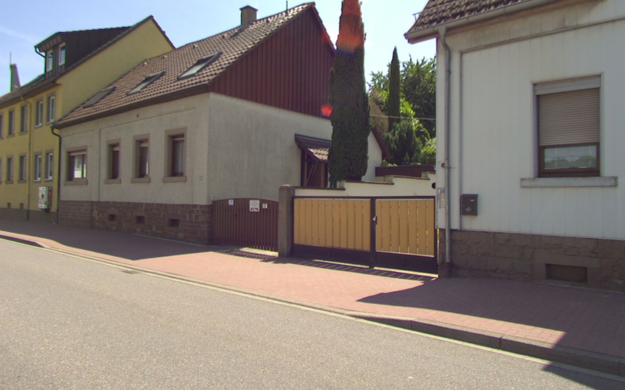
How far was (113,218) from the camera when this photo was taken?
17.1 metres

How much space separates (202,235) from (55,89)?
13.7m

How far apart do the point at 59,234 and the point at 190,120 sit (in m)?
7.29

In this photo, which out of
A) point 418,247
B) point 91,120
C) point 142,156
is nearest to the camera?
point 418,247

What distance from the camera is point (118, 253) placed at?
38.7 feet

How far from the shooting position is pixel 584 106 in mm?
7020

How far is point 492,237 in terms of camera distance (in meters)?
7.71

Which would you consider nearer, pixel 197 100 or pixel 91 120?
pixel 197 100

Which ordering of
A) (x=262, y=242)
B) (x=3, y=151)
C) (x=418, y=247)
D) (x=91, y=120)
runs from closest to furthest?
(x=418, y=247) < (x=262, y=242) < (x=91, y=120) < (x=3, y=151)

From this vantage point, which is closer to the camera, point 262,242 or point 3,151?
point 262,242

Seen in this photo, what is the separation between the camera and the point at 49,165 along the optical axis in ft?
71.4

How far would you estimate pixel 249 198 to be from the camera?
1424cm

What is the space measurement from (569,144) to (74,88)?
69.6ft

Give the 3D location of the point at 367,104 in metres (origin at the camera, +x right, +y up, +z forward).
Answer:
(1.67, 2.66, 13.25)

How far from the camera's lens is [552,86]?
7.19 meters

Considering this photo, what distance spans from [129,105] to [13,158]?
14.6 meters

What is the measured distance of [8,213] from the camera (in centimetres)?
2512

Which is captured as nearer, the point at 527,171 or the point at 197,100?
the point at 527,171

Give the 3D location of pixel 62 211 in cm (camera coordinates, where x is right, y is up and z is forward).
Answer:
(-1147, -74, 1986)

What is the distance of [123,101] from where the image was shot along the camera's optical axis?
1670cm

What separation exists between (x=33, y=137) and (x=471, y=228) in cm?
2352

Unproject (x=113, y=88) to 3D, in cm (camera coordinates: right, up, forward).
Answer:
(-920, 479, 1987)

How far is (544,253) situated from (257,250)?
6.89m
